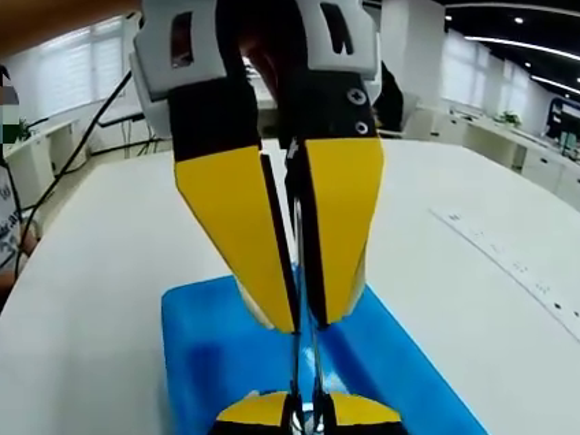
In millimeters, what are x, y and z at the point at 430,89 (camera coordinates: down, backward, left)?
(-2065, -3802, -2078)

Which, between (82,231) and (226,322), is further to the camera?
(82,231)

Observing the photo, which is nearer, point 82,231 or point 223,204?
point 223,204

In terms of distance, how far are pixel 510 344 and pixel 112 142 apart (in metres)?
4.843

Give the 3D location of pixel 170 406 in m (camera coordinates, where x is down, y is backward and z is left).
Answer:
(0.111, -0.137, 0.076)

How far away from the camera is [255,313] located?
7.2cm

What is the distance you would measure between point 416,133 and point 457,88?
1.590 metres

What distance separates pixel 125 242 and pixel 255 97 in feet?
0.983

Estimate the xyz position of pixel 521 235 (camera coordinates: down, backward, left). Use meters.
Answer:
(0.013, -0.344, -0.357)

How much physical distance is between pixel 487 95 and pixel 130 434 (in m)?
6.193

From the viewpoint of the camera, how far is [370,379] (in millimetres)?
151

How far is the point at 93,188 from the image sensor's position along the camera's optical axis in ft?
1.545

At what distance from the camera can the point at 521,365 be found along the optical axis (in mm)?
152

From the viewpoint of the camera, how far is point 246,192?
0.211 ft

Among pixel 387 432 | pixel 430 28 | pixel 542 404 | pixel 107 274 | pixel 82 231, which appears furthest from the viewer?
pixel 430 28

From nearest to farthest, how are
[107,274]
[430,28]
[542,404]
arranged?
[542,404] < [107,274] < [430,28]

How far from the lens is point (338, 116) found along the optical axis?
2.79 inches

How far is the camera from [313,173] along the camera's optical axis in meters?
0.068

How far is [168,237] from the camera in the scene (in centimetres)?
31.0

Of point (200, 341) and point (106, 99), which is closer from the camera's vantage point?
point (200, 341)

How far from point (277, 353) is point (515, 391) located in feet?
0.594

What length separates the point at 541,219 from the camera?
0.414 m

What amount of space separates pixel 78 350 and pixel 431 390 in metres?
0.242
